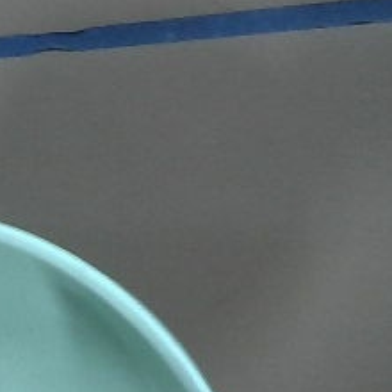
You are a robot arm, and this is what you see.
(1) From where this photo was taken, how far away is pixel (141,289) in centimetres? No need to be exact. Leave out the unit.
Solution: 34
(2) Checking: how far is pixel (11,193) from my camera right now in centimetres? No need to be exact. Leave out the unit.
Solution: 36
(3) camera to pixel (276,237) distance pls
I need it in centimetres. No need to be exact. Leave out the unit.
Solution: 32
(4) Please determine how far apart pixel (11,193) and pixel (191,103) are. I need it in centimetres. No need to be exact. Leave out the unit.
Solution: 9
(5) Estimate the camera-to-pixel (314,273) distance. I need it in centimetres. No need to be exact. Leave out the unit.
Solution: 32
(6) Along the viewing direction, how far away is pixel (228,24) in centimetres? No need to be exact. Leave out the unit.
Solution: 33
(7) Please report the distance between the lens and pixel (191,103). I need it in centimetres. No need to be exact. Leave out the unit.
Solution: 33
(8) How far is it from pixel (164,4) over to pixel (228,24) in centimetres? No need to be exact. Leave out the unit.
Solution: 3
